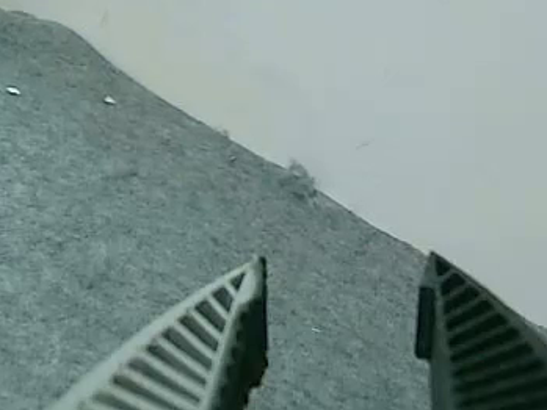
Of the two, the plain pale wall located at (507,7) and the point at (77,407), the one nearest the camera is the point at (77,407).
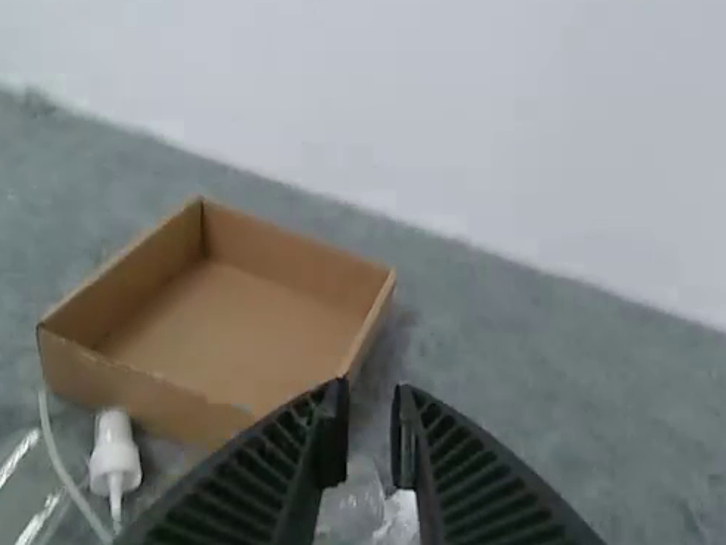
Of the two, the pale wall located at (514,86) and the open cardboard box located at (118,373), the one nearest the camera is the open cardboard box.
